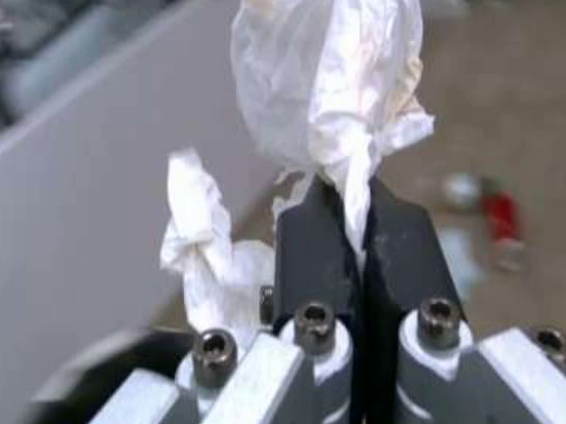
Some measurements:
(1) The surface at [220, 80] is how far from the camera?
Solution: 1109 millimeters.
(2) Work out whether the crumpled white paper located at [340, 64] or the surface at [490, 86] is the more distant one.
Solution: The surface at [490, 86].
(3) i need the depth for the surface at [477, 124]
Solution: 1140 millimeters.
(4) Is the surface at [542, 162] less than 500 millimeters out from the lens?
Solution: Nope.
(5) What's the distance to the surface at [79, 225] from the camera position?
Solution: 946 millimeters.
